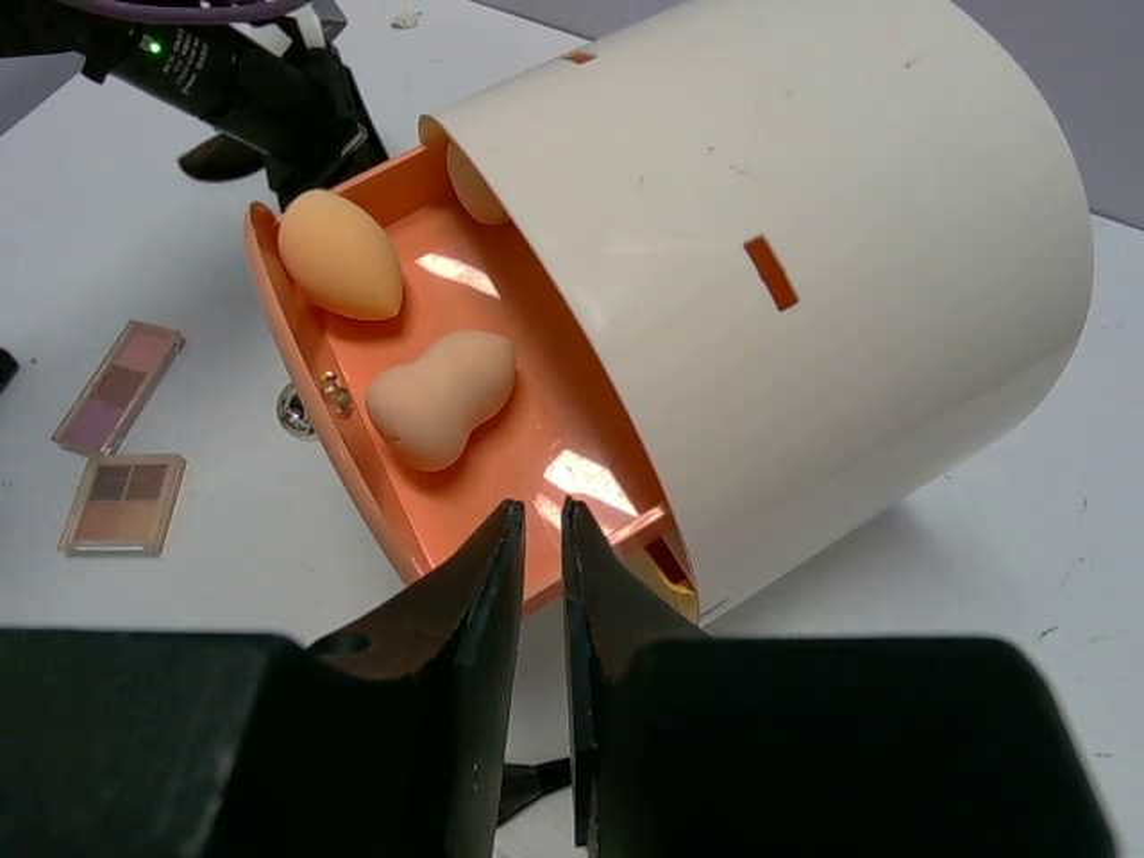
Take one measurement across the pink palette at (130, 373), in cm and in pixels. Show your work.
True size: about 10.6 cm
Edge pixels: (79, 451), (161, 328)
Apparent size = sqrt((161 - 79)^2 + (451 - 328)^2) = 148 px
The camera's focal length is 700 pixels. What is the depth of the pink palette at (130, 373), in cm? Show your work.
Depth = focal length * true size / apparent size = 700 * 10.6 / 148 = 50.1 cm
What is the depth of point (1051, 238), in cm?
21.6
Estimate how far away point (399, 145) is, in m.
0.587
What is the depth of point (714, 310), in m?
0.198
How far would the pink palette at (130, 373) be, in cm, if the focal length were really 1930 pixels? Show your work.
Depth = focal length * true size / apparent size = 1930 * 10.6 / 148 = 138.2 cm
